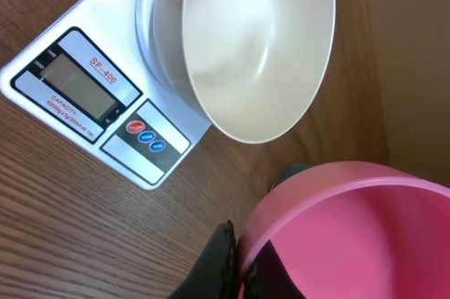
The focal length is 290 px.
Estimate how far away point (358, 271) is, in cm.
10.8
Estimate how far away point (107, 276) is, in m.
0.285
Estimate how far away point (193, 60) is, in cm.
24.7
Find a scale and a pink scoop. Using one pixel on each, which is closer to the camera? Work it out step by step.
Scale: pixel (81, 79), depth ≈ 20.3 cm
Pink scoop: pixel (381, 236), depth ≈ 10.5 cm
Comparison: 10.5 < 20.3
Closer to the camera: pink scoop
